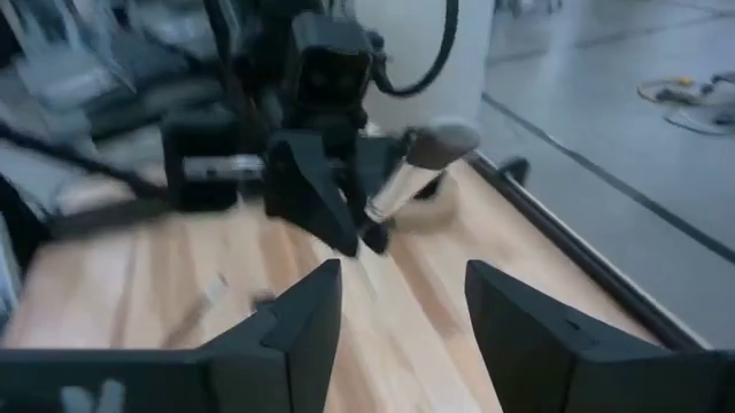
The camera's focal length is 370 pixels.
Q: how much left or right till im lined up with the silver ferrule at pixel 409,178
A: right by 5 millimeters
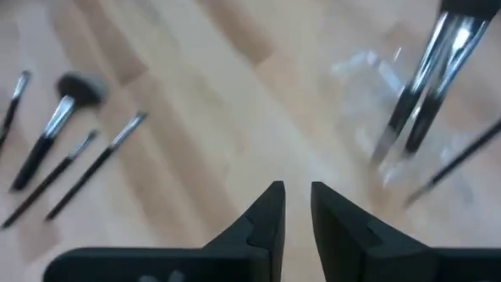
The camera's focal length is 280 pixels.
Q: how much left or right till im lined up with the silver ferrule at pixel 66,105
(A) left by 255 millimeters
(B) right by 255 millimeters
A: (A)
